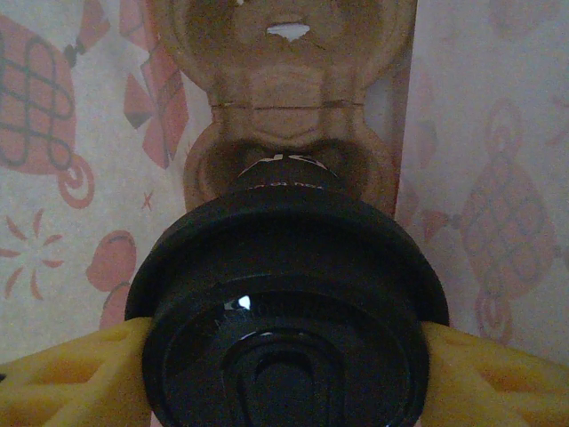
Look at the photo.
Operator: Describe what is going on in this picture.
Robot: Two yellow gripper fingers are on either side of a dark cup with a black lid, seen from above. Behind it is a brown molded cardboard holder. The surface around them is pale with printed reddish designs.
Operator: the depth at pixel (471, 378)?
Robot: 6.4 cm, roughly.
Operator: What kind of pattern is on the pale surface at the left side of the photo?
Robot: It has reddish-pink printed drawings, including a shape with a crisscross grid and a burst of short lines.
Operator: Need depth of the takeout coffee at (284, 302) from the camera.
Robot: 7.1 cm or so.
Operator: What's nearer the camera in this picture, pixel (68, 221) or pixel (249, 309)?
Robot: That's pixel (249, 309).
